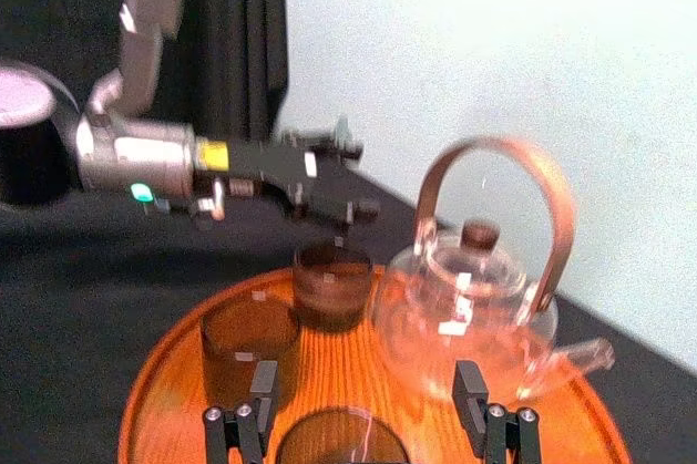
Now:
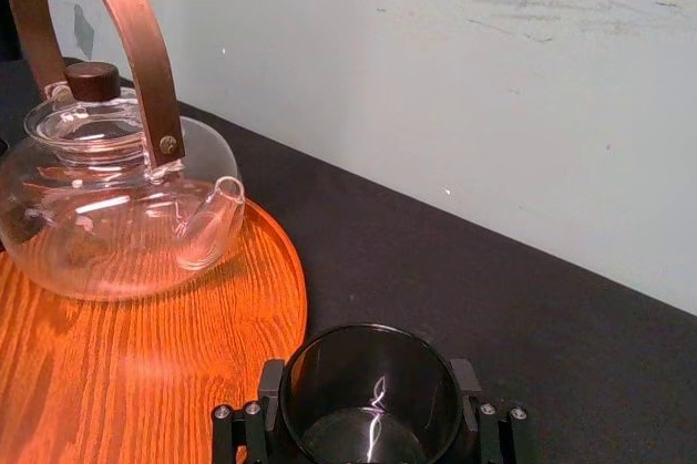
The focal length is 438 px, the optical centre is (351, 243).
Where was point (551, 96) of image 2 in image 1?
out of view
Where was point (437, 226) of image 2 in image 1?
out of view
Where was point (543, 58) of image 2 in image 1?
out of view
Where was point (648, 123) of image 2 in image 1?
out of view
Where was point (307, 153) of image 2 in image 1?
hidden
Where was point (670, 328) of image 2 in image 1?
out of view
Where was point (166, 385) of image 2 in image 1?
out of view
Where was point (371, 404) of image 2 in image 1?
out of view
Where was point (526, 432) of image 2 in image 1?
on the gripper
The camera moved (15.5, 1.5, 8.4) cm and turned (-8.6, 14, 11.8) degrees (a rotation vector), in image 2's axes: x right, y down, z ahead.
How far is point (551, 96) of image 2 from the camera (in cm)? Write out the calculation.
Same point in image 1: out of view, so can't triangulate
Depth by eye ≈ 28.9 cm
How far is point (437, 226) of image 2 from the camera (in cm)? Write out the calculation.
Same point in image 1: out of view, so can't triangulate
Depth by eye ≈ 35.8 cm
